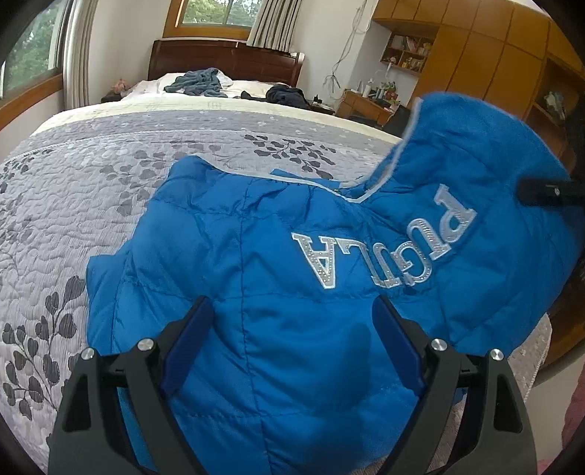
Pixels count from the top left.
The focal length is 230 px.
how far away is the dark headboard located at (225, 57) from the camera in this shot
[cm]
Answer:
around 186.0 cm
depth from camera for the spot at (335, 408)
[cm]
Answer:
around 11.4 cm
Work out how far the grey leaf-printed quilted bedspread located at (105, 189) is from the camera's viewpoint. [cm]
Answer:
around 23.0 cm
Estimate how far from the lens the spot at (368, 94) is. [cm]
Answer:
around 241.3 cm
